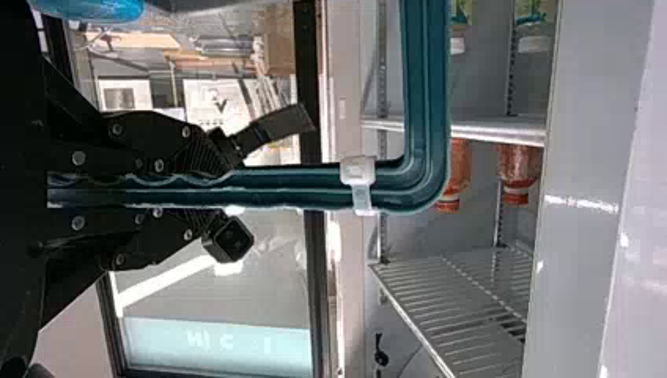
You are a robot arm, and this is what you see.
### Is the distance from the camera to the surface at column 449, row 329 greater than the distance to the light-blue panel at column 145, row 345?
No

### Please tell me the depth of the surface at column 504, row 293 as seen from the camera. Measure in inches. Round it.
23 in

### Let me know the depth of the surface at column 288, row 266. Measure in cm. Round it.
73 cm

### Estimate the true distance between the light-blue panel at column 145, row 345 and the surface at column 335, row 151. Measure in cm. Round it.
65 cm

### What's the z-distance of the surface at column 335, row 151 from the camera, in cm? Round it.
64 cm

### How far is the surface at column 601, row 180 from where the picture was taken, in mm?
142 mm

